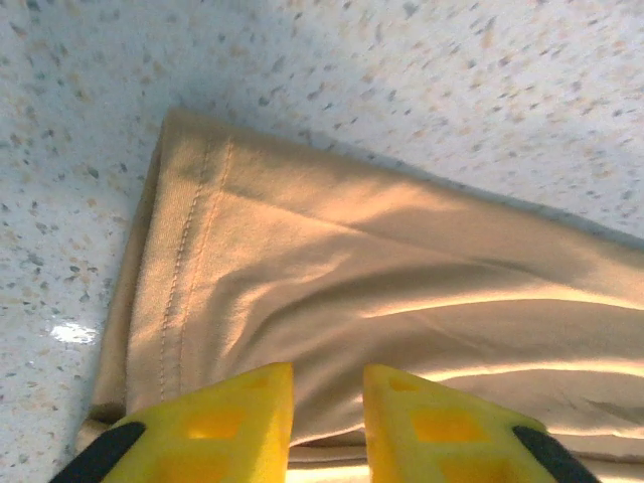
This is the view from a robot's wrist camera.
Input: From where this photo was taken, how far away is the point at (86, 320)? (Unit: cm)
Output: 12.7 cm
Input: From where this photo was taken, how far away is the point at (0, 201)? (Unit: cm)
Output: 11.0 cm
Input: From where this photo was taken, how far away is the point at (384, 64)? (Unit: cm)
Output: 12.8 cm
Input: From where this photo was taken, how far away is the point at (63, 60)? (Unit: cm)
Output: 10.4 cm
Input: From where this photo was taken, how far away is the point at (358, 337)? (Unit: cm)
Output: 15.5 cm
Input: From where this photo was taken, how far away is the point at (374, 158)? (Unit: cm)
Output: 13.7 cm
